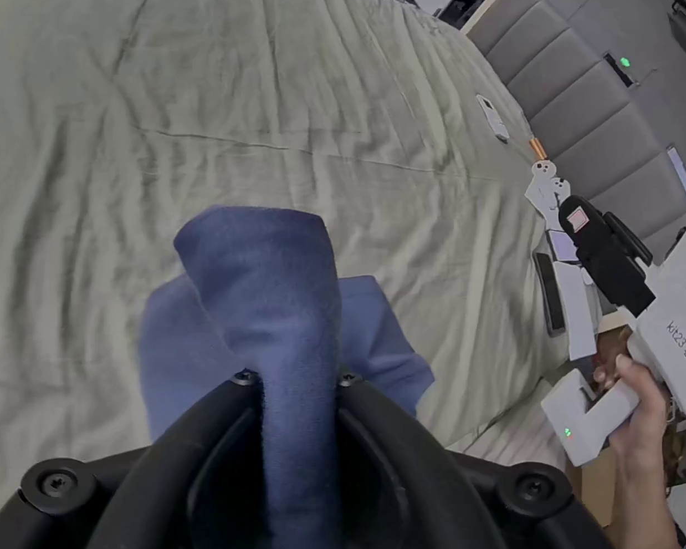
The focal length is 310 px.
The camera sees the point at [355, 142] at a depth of 16 in.
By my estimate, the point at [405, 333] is 13 in from the camera.
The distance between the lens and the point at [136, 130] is 10 in.
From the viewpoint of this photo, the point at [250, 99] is 13 in away.
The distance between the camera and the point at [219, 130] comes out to 12 in.
